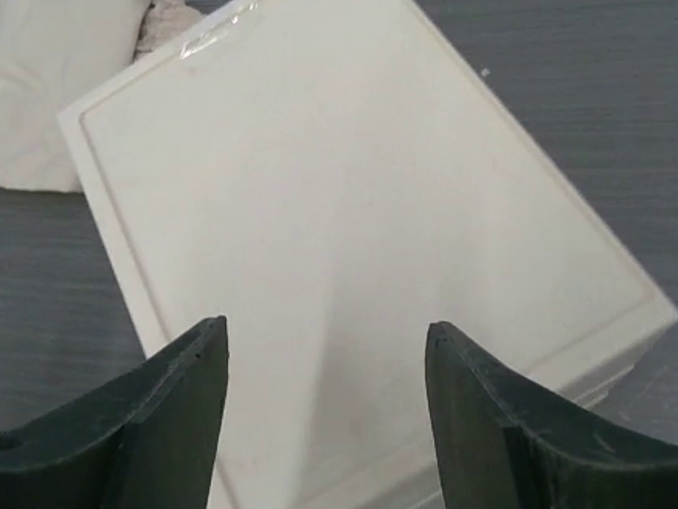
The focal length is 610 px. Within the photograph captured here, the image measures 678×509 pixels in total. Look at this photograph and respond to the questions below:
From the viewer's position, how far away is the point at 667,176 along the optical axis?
0.45 meters

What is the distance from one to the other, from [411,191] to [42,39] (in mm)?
541

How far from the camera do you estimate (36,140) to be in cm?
59.0

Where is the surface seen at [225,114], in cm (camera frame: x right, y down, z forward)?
(-5.1, -6.3, 27.3)

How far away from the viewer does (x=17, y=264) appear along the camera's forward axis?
580 mm

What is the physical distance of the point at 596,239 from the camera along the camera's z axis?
0.21 metres

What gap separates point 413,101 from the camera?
0.25 m

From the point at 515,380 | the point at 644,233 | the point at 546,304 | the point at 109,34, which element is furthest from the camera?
the point at 109,34

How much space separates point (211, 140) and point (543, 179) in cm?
14.1

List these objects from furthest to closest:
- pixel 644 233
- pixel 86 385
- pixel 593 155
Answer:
pixel 86 385
pixel 593 155
pixel 644 233

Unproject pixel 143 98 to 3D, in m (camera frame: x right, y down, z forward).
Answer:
(-0.093, -0.074, 0.289)

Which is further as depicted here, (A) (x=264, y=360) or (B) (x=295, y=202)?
(B) (x=295, y=202)

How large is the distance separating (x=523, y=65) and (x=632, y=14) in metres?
0.10

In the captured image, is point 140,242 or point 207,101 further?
point 207,101

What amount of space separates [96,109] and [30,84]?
392 millimetres

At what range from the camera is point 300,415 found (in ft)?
0.70

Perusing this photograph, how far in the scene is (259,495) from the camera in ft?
0.68

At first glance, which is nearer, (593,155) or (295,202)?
(295,202)

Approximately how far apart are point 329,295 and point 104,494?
15.9 centimetres

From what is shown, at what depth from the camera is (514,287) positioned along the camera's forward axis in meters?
0.21

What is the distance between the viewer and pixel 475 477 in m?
0.10

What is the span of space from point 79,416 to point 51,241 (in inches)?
21.64

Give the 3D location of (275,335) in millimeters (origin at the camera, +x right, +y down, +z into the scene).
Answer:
(-24, 30, 227)
